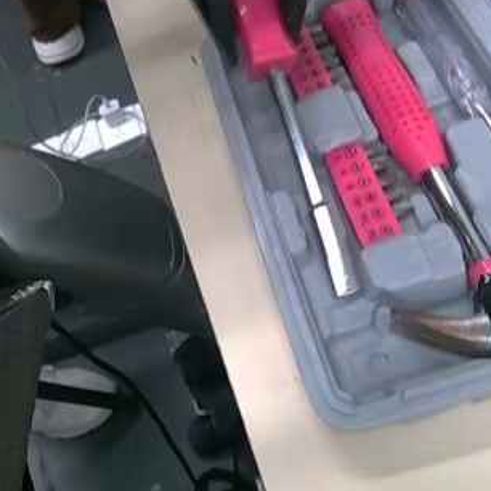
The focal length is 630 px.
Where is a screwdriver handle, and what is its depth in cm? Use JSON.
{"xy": [392, 100], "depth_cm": 26.1}
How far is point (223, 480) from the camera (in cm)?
87.4
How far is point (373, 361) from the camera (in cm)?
22.1
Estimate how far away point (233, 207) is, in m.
0.28
